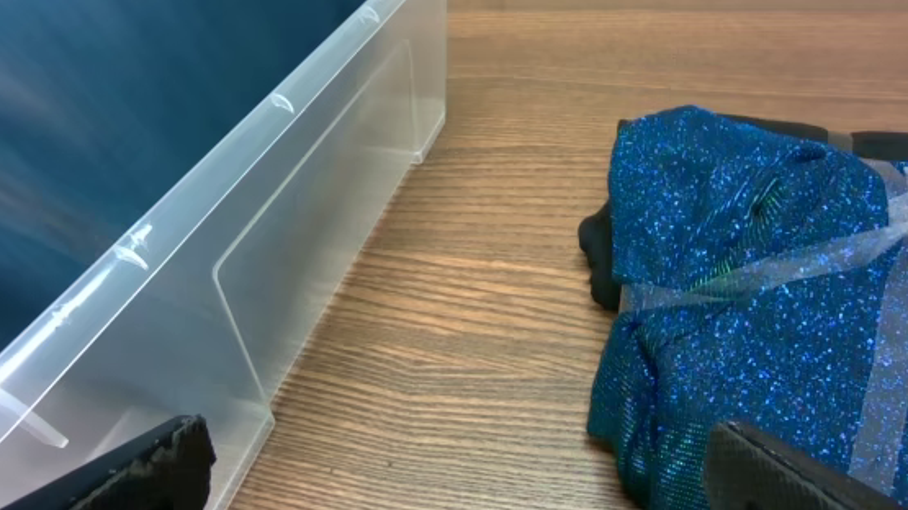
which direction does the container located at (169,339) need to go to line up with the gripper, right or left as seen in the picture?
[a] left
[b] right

[b] right

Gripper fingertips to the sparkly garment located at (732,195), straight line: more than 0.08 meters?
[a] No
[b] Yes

[b] Yes

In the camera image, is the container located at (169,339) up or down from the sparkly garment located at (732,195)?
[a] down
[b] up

[a] down

